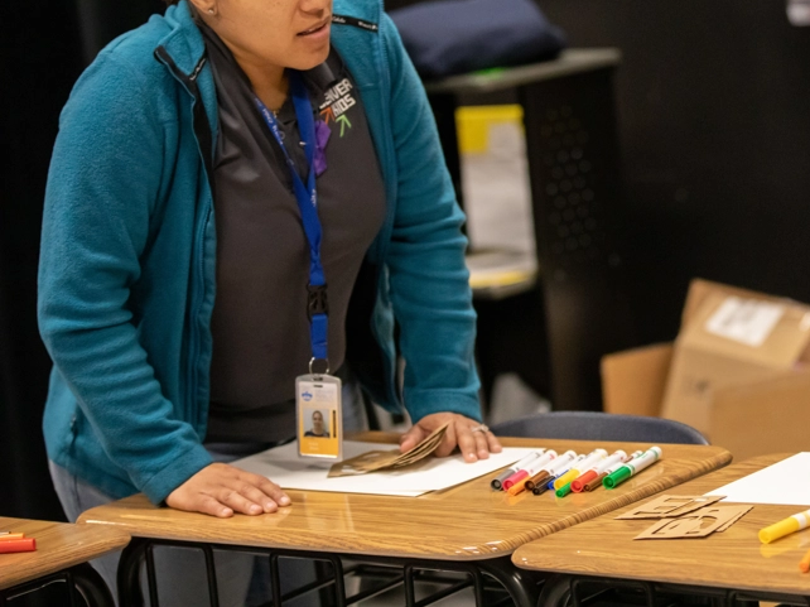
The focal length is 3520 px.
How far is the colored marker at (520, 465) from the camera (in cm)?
360.6
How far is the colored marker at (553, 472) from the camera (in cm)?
358.8
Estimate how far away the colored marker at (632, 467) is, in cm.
356.3
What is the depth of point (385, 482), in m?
3.64
